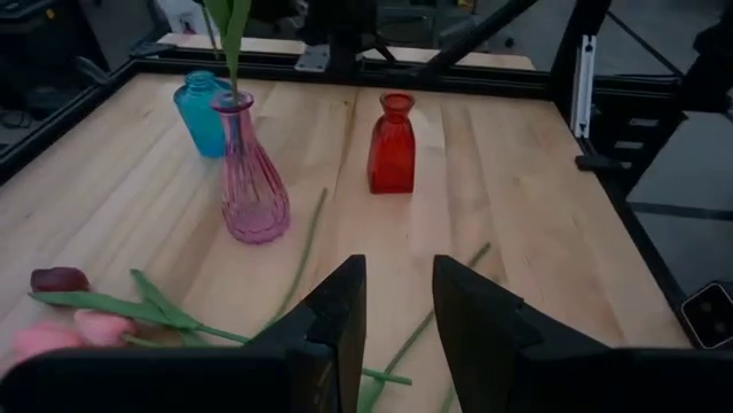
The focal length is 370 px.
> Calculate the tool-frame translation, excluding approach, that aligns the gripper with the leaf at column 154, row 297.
left by 20.0 centimeters; down by 12.8 centimeters
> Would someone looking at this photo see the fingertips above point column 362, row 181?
no
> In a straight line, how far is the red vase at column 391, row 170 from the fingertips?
32.2 centimeters
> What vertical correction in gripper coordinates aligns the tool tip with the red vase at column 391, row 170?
down by 4.7 centimeters
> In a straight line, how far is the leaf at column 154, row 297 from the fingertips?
29.9 centimeters
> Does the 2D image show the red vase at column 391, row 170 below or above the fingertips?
above
